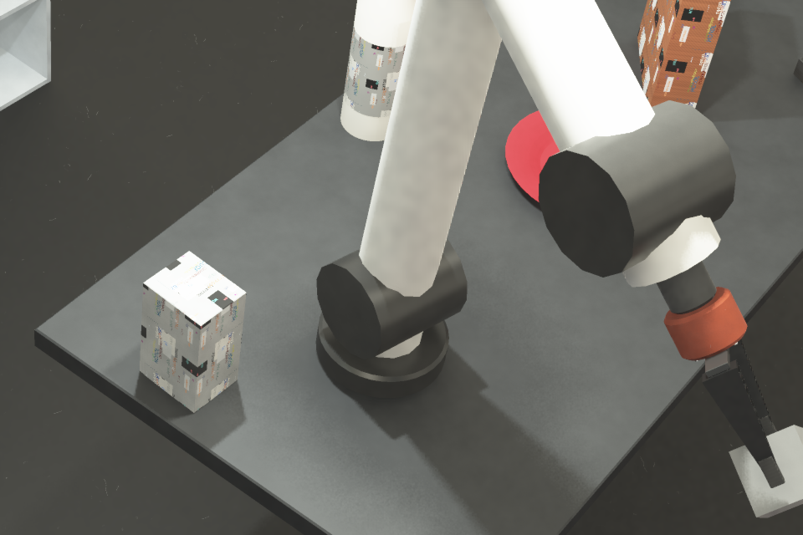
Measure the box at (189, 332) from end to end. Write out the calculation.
True span ~ 16.0 cm
Edge pixels: (182, 403), (198, 257)
Apparent span = sqrt((198 - 182)**2 + (403 - 257)**2) = 147 px
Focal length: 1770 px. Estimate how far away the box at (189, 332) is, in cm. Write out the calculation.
Distance = focal length * true span / apparent span = 1770 * 16.0 / 147 = 192.7 cm
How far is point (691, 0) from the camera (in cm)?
216.7
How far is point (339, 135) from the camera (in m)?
2.201
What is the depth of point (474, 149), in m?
2.216
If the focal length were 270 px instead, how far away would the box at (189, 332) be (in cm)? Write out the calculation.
Distance = focal length * true span / apparent span = 270 * 16.0 / 147 = 29.4 cm
